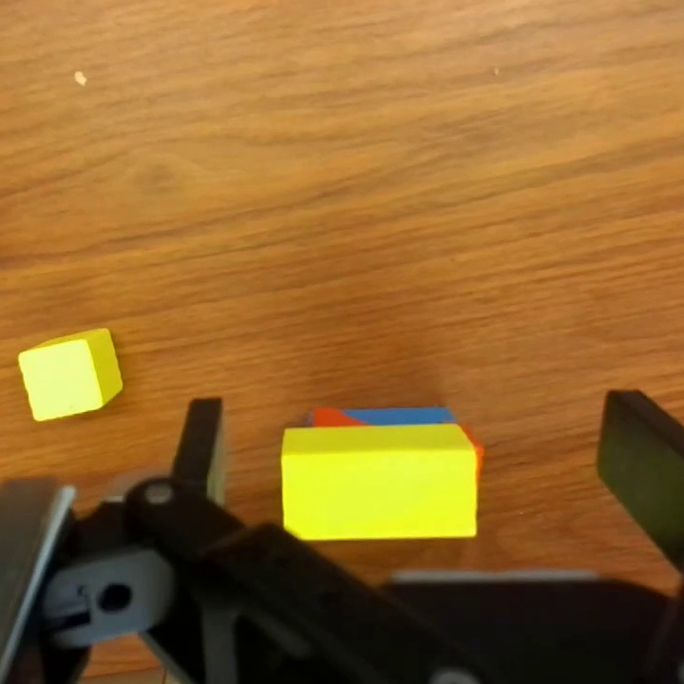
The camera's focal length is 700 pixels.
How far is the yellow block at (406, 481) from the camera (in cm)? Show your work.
Physical span ≈ 6.1 cm
Edge pixels: (282, 484), (475, 480)
Span in pixels = √((475 - 282)² + (484 - 480)²) = 193 px
Depth = focal length × physical span / span in pixels = 700 × 6.1 / 193 = 22.1 cm
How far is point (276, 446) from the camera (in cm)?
30.6
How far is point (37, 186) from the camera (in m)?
0.292
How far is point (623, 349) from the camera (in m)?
0.291
